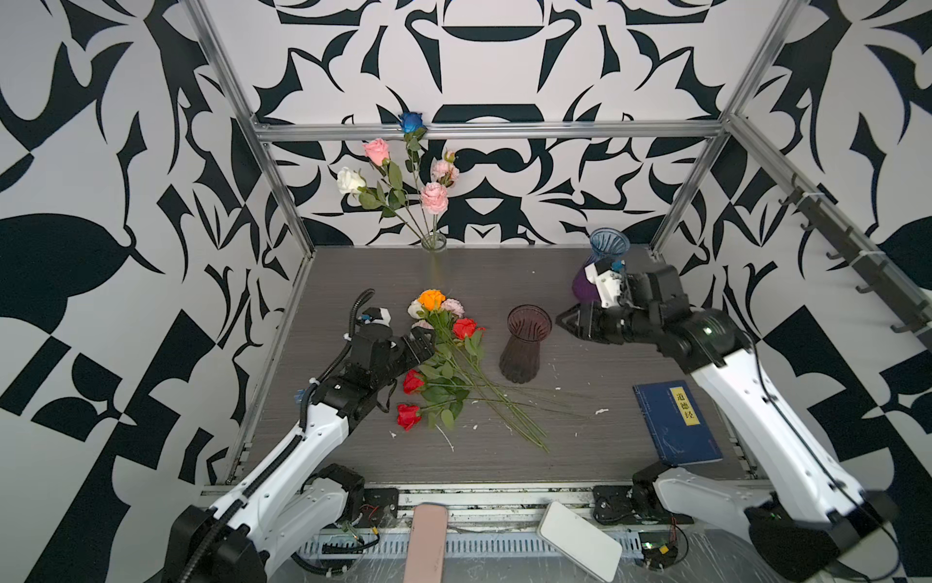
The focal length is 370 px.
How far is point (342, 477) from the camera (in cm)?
65.9
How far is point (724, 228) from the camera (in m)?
0.97
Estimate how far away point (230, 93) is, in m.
0.86
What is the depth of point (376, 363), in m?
0.62
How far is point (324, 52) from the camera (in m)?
0.83
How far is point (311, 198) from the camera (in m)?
1.14
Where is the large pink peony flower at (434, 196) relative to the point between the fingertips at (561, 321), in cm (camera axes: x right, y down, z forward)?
-26.1, -28.2, 17.6
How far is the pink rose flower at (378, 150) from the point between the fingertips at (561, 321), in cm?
55.5
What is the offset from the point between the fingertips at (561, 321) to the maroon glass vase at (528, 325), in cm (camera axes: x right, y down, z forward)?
-4.1, 2.3, 13.9
